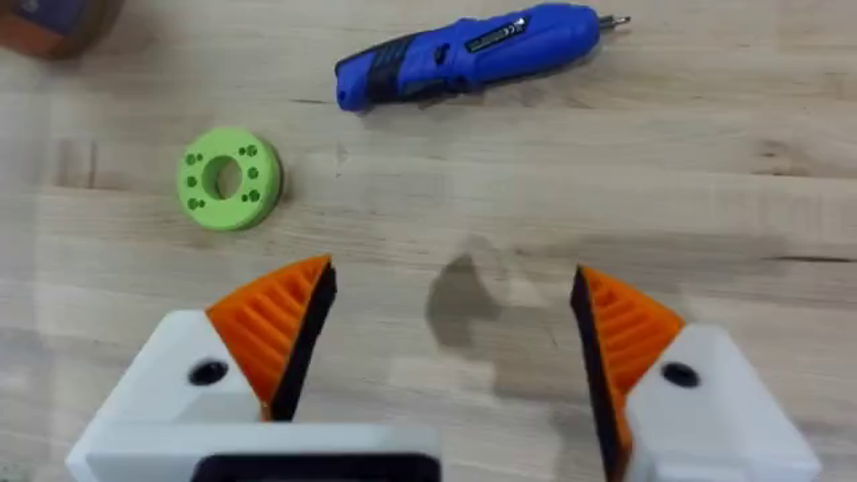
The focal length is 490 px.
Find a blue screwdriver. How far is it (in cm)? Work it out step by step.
Location: (447, 60)
Endpoints: (337, 79), (613, 27)
Size in pixels = √((613 − 337)² + (79 − 27)²) = 281 px
True size ≈ 22.2 cm
Distance = focal length × true size ÷ size in pixels = 490 × 22.2 ÷ 281 = 38.7 cm
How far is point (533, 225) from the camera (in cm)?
38.4
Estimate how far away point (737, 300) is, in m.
0.35
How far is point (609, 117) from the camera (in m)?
0.38
